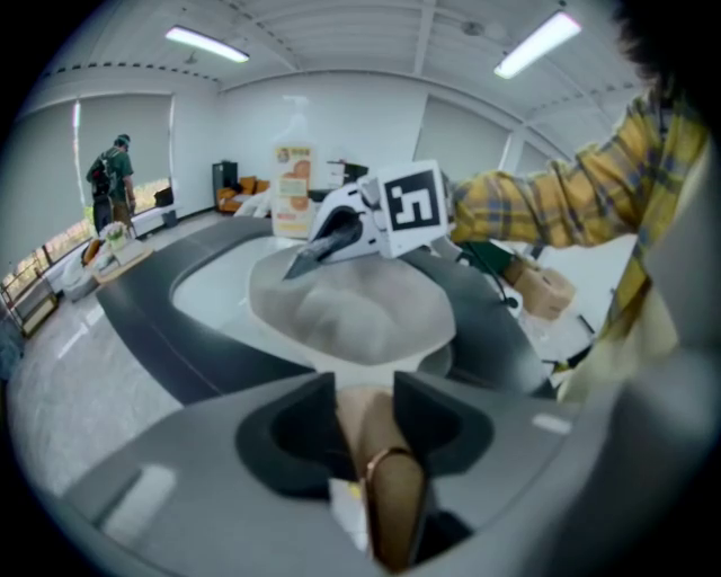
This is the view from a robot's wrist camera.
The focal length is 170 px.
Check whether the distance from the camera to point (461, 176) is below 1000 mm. No.
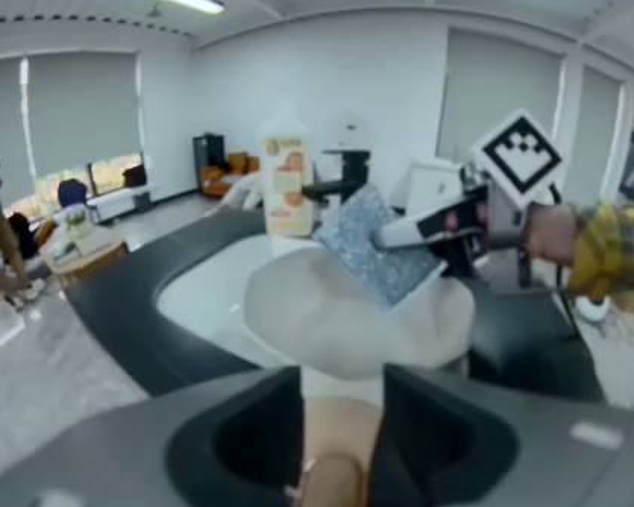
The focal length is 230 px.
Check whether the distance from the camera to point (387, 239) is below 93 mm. No.
